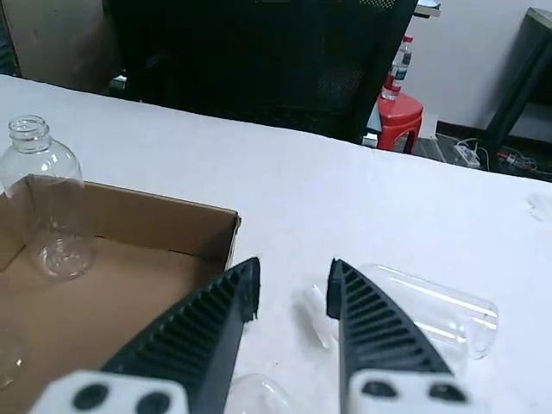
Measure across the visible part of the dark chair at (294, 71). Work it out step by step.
Real size: about 38.8 cm
Endpoints: (126, 71), (387, 71)
Size in pixels = 387 - 126 = 261 px
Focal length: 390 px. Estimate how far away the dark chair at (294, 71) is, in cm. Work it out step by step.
Distance from the camera = focal length * real size / size in pixels = 390 * 38.8 / 261 = 58.0 cm
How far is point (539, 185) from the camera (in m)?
0.450
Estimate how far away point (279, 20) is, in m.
0.519
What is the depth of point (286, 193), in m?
0.382
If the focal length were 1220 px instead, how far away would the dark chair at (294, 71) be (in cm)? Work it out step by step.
Distance from the camera = focal length * real size / size in pixels = 1220 * 38.8 / 261 = 181.4 cm
